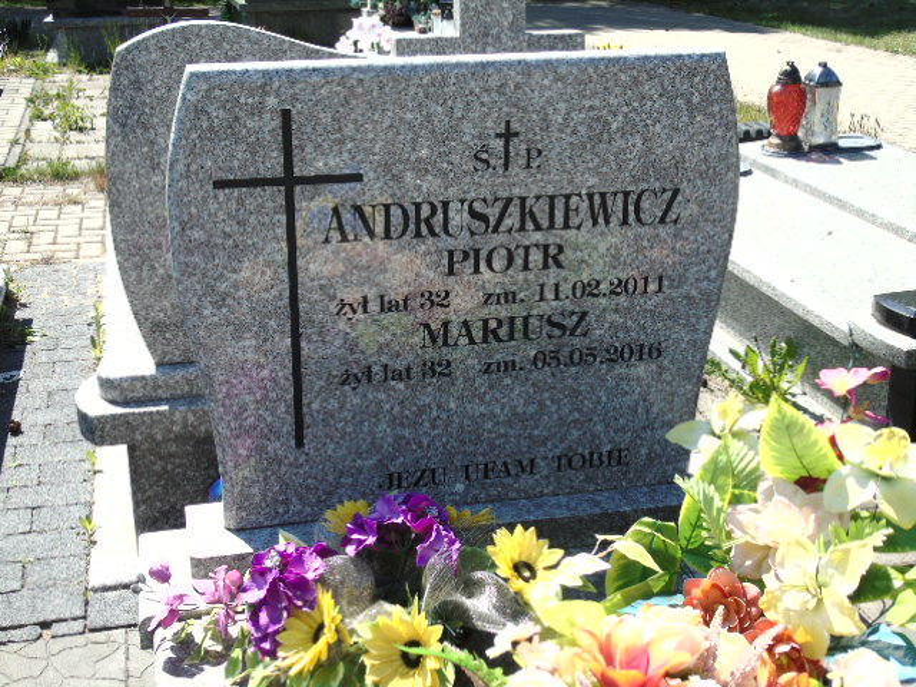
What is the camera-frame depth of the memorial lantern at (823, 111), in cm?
468.1
